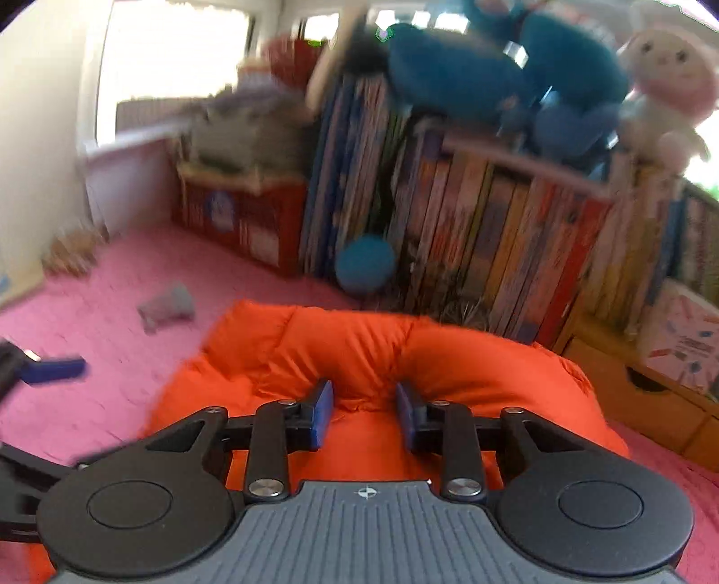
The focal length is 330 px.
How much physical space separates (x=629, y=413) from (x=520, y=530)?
39.6 centimetres

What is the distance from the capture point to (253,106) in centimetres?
38.3

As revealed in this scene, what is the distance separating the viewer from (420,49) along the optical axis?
0.29m

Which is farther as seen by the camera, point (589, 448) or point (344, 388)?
point (344, 388)

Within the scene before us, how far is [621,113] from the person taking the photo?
0.24 meters

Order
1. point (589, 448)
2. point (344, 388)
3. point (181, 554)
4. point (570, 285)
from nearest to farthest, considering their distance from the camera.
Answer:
1. point (181, 554)
2. point (589, 448)
3. point (344, 388)
4. point (570, 285)

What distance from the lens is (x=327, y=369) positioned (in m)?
0.14

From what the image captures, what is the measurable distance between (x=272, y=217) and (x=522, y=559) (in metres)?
0.49

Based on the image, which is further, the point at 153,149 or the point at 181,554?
the point at 153,149

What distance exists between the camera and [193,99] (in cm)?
53.7

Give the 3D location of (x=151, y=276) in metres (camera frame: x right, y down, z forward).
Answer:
(-0.312, -0.049, 0.415)

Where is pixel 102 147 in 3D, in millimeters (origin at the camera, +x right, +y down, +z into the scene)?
(-466, -289, 402)

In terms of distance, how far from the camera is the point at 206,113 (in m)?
0.45

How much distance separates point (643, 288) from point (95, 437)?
589 mm

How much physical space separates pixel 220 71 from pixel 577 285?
0.80m

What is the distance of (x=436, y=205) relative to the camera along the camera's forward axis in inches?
15.39

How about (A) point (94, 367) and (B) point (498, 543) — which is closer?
(B) point (498, 543)

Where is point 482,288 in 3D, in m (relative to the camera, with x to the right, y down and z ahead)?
(0.148, -0.028, 0.411)

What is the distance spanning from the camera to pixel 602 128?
25.6 centimetres

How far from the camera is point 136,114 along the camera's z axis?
447 millimetres

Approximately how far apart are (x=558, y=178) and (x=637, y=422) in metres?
0.31

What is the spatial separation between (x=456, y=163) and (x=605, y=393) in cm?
32.6

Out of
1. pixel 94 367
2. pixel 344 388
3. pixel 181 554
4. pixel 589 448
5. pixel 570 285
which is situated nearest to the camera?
pixel 181 554
